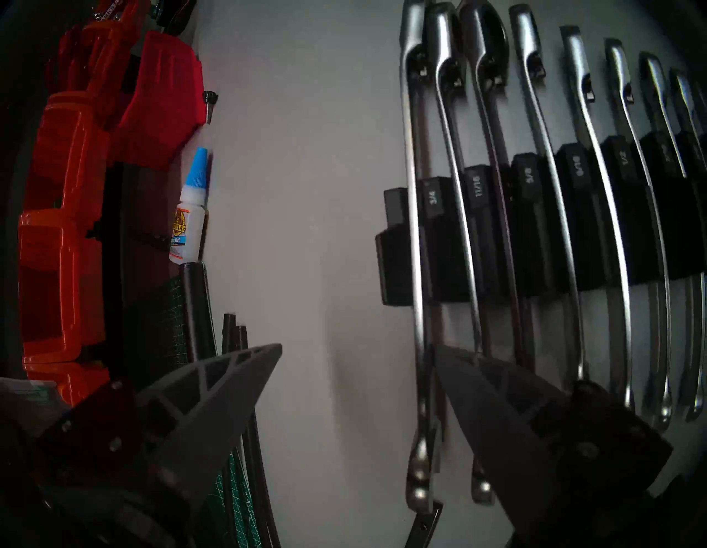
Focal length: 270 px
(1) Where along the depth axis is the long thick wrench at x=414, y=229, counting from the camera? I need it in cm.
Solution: 11.2 cm.
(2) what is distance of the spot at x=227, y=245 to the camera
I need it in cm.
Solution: 22.4 cm.
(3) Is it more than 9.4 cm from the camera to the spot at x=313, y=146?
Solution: Yes.
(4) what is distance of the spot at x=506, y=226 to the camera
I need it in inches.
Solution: 3.8 in.
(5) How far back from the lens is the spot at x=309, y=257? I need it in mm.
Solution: 176 mm.
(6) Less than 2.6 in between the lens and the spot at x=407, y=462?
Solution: No.
